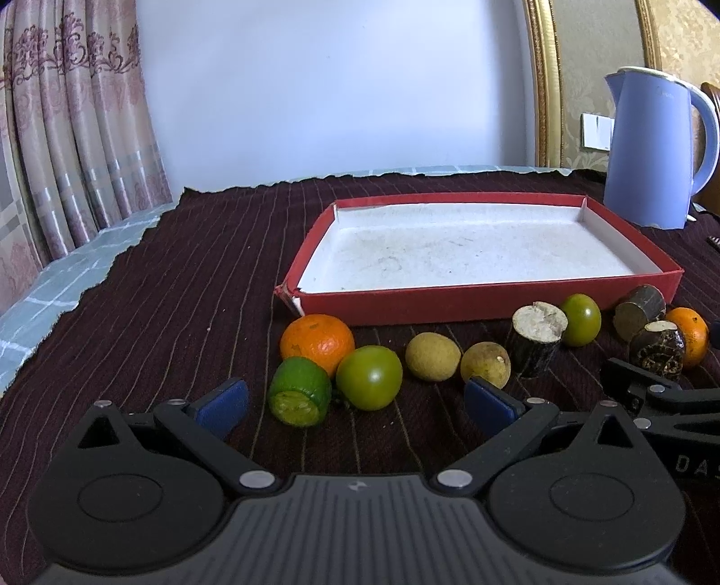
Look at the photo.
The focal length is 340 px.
Measured across, the green fruit at (x=368, y=376) comes to 3.3 cm.
Measured from the camera, the orange fruit at (x=323, y=340) is 18.3 cm away.
The distance between the lens and the green fruit at (x=368, y=376) is 16.0 cm.
The photo places the dark striped cloth at (x=183, y=313) at a depth of 27.1 cm.
